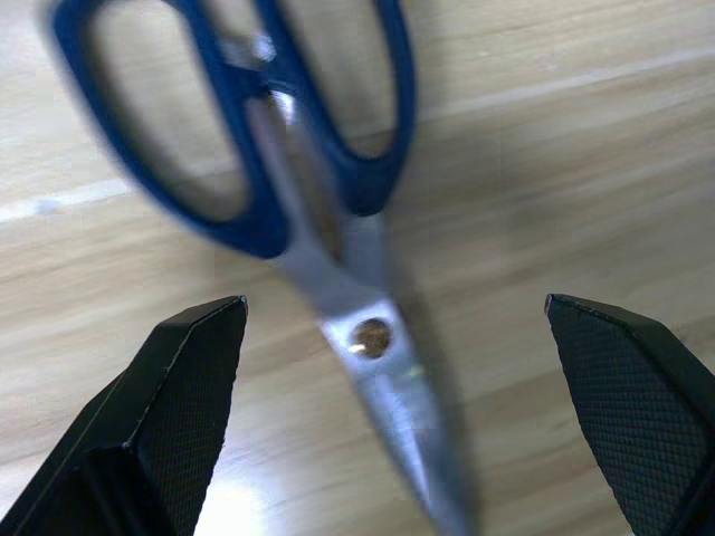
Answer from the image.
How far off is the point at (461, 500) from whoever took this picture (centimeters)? Around 13.4 cm.
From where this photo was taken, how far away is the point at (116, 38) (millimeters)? Somewhere near 111 mm.
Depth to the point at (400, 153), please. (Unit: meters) Somewhere near 0.125 m.
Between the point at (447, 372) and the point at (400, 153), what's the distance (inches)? ~2.6 in
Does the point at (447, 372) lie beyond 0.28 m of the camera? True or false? False.
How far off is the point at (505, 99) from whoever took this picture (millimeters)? Somewhere near 131 mm.
